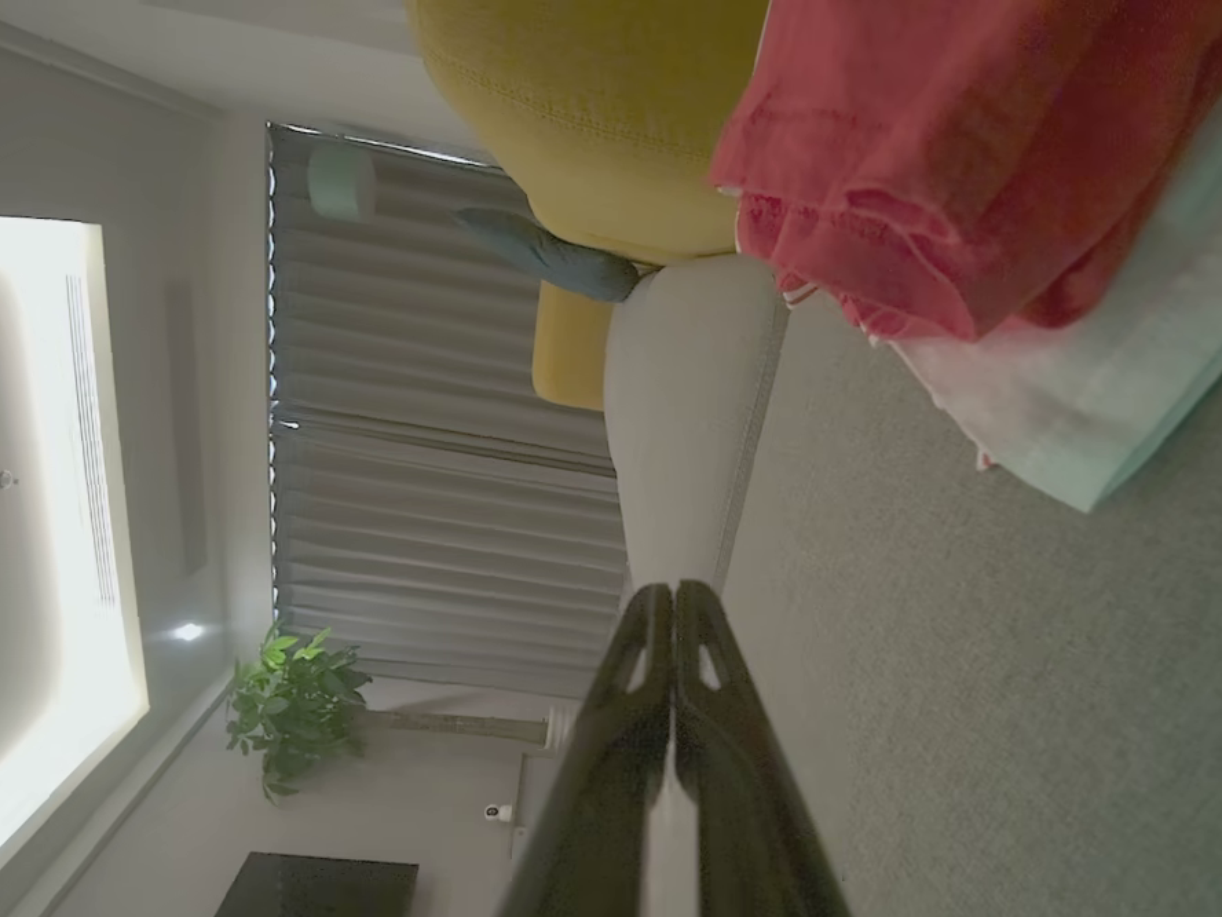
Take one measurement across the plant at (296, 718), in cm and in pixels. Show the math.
Physical size: about 75.0 cm
Edge pixels: (286, 795), (306, 645)
Size in the image = sqrt((306 - 286)^2 + (795 - 645)^2) = 151 px
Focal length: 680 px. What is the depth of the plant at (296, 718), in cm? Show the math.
Distance from the camera = focal length * physical size / size in the image = 680 * 75.0 / 151 = 337.7 cm
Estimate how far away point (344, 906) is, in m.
2.734
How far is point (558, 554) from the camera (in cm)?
418.0
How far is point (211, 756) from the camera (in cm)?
345.6
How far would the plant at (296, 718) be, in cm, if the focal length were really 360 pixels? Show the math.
Distance from the camera = focal length * physical size / size in the image = 360 * 75.0 / 151 = 178.8 cm
